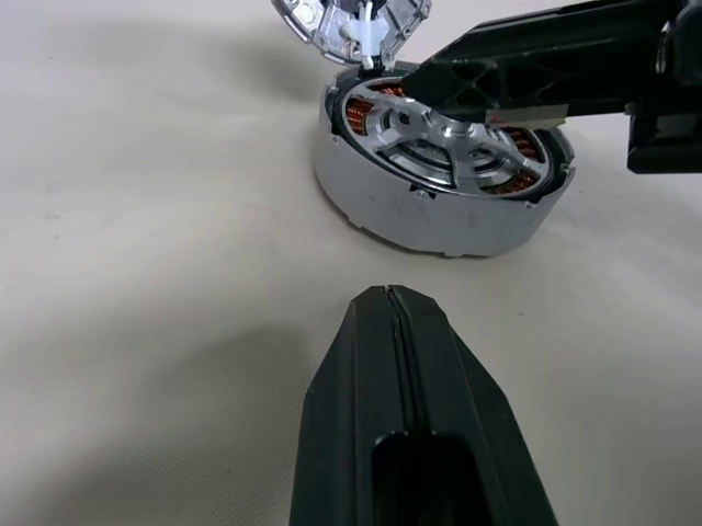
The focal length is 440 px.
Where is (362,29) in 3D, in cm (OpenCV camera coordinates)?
(0.5, -9.6, 17.5)

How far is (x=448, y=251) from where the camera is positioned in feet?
0.489

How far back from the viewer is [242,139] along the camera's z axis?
176mm

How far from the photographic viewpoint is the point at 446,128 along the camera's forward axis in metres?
0.162

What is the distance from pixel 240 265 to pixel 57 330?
0.165 feet

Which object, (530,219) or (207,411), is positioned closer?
(207,411)

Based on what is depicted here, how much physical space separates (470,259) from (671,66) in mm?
78

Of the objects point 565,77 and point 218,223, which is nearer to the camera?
point 565,77

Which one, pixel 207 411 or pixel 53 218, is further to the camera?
pixel 53 218

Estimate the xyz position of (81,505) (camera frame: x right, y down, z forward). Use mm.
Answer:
(-55, 49, 86)

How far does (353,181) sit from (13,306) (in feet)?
0.337

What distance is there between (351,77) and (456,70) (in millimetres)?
52

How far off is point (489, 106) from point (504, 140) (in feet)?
0.090

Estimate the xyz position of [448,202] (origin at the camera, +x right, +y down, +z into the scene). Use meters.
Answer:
(0.031, -0.020, 0.137)

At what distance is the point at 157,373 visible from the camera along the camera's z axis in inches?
4.17

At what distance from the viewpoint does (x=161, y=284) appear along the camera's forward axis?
0.404 ft

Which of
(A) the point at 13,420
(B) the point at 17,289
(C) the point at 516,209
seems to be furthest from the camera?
(C) the point at 516,209

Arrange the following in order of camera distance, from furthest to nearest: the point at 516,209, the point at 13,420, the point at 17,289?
the point at 516,209
the point at 17,289
the point at 13,420

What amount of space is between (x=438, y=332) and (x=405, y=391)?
14mm

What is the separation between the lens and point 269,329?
0.390 feet

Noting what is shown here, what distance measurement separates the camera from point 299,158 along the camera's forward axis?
0.575ft

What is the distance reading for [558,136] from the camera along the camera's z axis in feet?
0.559

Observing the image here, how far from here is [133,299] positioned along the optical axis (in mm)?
118
